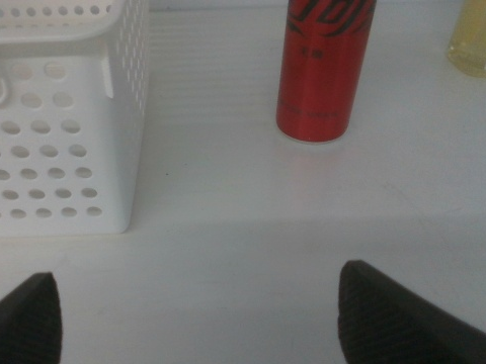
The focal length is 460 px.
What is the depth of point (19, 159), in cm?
24.9
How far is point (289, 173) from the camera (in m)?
0.338
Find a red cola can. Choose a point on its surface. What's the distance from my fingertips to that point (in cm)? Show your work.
Where the fingertips would meet: at (208, 294), depth ≈ 11.9 cm
Red cola can: at (321, 71), depth ≈ 30.4 cm
Ahead = object depth - fingertip depth = 30.4 - 11.9 = 18.5 cm
Right of the fingertips ≈ 8.0 cm
Down from the fingertips ≈ -10.4 cm
Straight-line distance = √(ahead² + right² + down²) = √(18.5² + 8.0² + (-10.4)²) = 22.7 cm
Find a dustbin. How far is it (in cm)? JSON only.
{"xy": [38, 172], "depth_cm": 25.6}
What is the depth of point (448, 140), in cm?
35.8
